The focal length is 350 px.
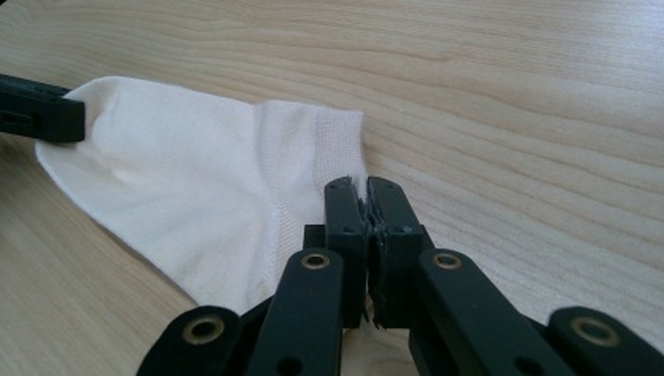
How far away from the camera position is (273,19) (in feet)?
0.692

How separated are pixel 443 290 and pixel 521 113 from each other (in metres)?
0.102

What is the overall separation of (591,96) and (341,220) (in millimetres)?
115

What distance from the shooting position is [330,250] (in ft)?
0.241

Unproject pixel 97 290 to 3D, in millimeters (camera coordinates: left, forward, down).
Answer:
(103, 151, 45)

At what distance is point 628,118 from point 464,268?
0.340 feet

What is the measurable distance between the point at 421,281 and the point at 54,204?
20.5cm

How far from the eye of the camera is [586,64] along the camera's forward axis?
13.7cm

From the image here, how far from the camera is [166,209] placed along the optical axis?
15.8 cm

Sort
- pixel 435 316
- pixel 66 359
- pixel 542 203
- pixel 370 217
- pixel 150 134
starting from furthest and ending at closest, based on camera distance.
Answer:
pixel 150 134, pixel 66 359, pixel 542 203, pixel 370 217, pixel 435 316

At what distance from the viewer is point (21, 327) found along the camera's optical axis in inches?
6.02

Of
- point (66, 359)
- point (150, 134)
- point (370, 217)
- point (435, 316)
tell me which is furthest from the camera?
point (150, 134)

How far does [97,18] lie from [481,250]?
336mm

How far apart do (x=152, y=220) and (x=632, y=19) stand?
8.61 inches

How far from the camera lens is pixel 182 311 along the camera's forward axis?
122 millimetres

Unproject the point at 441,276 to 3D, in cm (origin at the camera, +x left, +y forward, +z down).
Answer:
(-2.1, 6.6, 1.7)

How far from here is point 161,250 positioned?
0.131m

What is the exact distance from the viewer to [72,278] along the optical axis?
0.158 m

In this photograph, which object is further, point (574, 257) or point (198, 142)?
point (198, 142)

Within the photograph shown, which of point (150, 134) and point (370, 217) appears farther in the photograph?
point (150, 134)

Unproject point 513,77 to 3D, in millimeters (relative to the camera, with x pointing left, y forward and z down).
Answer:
(-76, 143, -46)

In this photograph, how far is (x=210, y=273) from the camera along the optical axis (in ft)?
0.407
